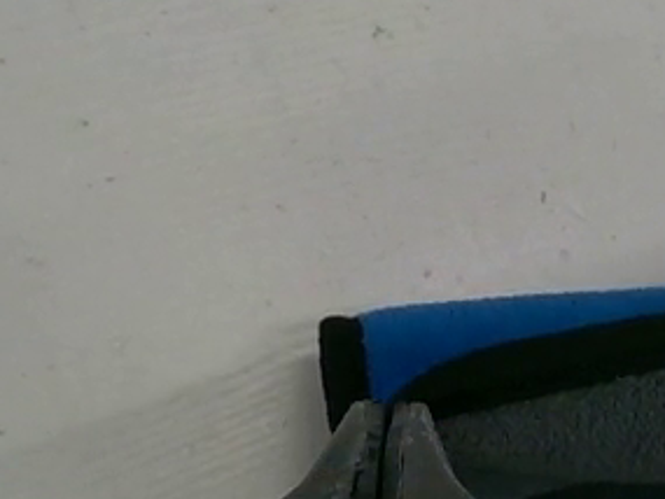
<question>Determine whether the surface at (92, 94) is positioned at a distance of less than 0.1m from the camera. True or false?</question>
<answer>False.</answer>
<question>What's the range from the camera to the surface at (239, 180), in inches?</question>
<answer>Close to 10.0in.</answer>
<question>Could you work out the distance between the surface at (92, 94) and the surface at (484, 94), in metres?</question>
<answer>About 0.112m.</answer>
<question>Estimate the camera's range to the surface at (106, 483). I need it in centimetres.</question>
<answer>Looks like 22.2cm.</answer>
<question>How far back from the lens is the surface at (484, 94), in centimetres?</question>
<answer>Roughly 27.5cm.</answer>
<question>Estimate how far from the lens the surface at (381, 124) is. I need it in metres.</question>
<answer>0.267m or so.</answer>
